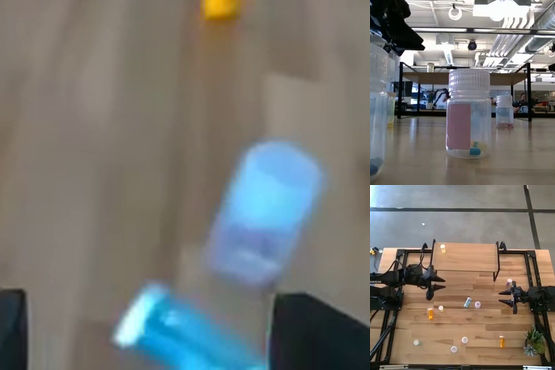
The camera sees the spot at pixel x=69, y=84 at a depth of forty-five centimetres.
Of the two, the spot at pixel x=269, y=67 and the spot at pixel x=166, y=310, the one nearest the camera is the spot at pixel x=166, y=310.
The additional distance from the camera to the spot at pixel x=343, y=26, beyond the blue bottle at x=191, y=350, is twenty-three centimetres.
